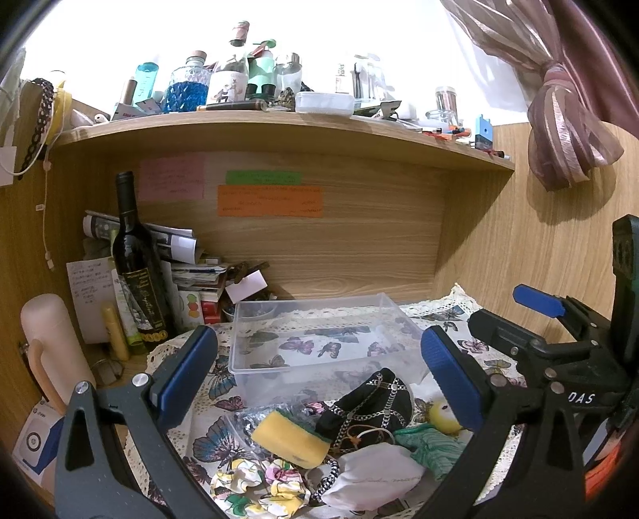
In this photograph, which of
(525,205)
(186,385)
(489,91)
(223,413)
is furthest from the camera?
(489,91)

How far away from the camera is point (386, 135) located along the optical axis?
265mm

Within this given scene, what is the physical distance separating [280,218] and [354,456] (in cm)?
41.9

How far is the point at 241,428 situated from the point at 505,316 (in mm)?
482

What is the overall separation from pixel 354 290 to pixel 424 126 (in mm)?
383

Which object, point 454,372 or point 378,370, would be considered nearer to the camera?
point 454,372

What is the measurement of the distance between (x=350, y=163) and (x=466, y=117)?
0.319 metres

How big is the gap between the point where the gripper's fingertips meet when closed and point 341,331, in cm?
32.4

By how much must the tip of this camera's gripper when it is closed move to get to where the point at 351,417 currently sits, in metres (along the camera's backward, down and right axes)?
(-0.096, 0.141, 0.036)

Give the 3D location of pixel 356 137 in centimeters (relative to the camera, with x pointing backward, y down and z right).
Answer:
(-28.6, -15.6, 4.7)

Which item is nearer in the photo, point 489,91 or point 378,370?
point 378,370

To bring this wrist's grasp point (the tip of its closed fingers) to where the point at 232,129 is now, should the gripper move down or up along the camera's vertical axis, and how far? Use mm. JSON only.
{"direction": "up", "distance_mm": 192}

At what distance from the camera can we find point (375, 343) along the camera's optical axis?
1.330 ft

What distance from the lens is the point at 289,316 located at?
17.05 inches

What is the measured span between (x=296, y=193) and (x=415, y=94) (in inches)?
14.69

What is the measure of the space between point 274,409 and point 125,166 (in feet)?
1.688

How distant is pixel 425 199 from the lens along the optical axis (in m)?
0.539

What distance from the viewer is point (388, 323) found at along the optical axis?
0.417 metres

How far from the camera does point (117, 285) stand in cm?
27.9

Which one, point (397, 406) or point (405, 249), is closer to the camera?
point (397, 406)

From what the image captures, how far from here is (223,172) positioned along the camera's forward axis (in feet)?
1.392

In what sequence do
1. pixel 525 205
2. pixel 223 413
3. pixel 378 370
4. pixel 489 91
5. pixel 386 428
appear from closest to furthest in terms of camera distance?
pixel 386 428
pixel 223 413
pixel 378 370
pixel 525 205
pixel 489 91

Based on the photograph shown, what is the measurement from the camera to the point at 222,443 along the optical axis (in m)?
0.192

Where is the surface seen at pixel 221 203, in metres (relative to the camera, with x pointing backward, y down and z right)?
(-0.441, -0.105, -0.188)

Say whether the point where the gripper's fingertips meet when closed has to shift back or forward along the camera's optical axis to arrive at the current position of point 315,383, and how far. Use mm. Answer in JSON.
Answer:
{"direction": "forward", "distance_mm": 130}

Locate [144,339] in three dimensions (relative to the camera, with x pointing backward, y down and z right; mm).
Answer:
(-283, 121, -260)

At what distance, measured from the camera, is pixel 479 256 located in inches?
17.47
